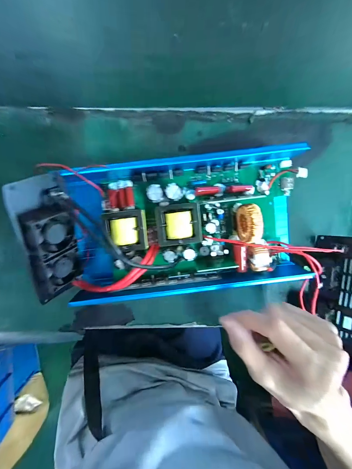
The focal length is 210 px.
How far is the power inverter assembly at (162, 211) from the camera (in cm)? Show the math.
Edge pixels: (3, 202), (306, 177)
True size ~ 32.8 cm
Size in the image = sqrt((306 - 3)**2 + (202 - 177)**2) = 304 px
Distance = focal length * true size / size in the image = 210 * 32.8 / 304 = 22.7 cm
